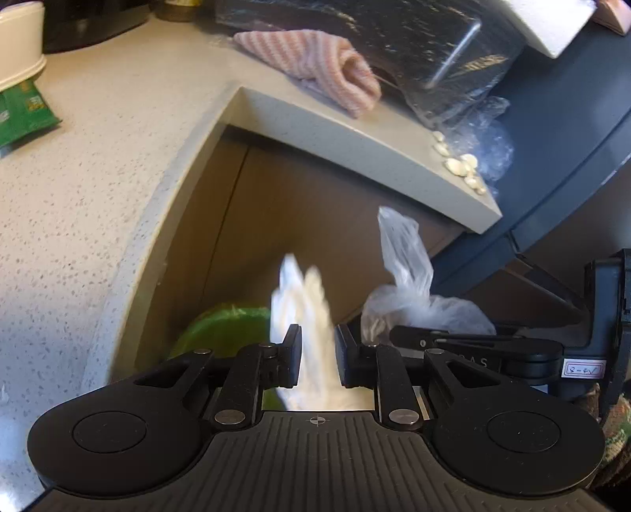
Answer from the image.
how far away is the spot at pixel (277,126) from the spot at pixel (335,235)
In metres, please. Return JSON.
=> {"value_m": 0.216}
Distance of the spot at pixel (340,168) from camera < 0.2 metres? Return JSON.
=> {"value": false}
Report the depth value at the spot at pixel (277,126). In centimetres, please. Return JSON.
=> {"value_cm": 31.0}
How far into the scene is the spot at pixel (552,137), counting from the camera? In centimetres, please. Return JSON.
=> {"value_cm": 35.5}
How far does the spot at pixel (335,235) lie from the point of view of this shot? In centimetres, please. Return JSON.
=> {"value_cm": 47.9}
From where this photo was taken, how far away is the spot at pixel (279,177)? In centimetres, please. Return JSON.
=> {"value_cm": 38.4}
